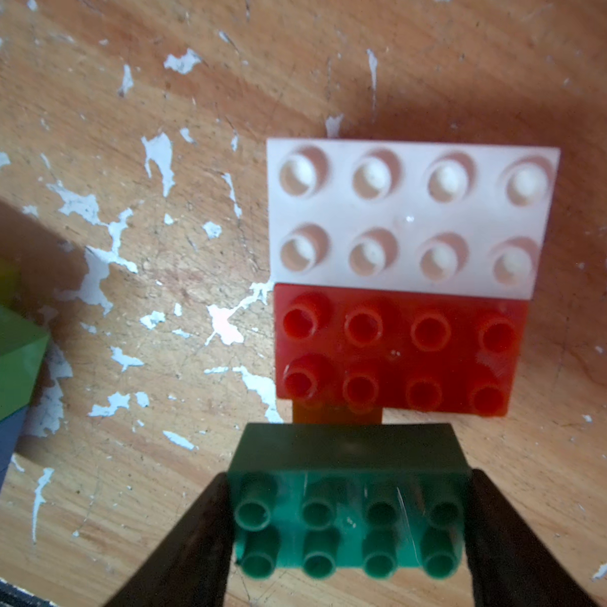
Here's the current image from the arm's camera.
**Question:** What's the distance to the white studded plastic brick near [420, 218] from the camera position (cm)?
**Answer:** 8.1 centimeters.

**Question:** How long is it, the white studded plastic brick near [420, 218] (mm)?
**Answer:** 66 millimeters.

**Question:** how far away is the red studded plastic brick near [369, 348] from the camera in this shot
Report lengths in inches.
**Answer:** 3.5 inches.

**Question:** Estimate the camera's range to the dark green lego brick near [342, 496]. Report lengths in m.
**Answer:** 0.086 meters.

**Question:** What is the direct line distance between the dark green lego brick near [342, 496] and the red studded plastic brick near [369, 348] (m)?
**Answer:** 0.035 meters.

